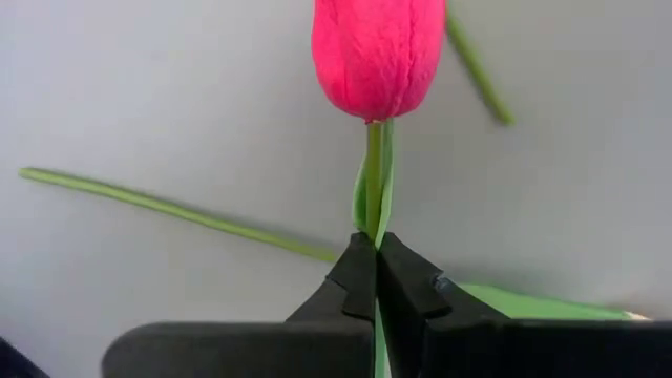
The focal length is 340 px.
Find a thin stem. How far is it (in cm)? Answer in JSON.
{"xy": [127, 195], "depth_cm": 14.6}
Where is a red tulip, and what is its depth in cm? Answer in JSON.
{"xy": [376, 36], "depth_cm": 7.5}
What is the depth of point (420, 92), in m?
0.08
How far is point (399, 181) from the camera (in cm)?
15.4
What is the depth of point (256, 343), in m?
0.04
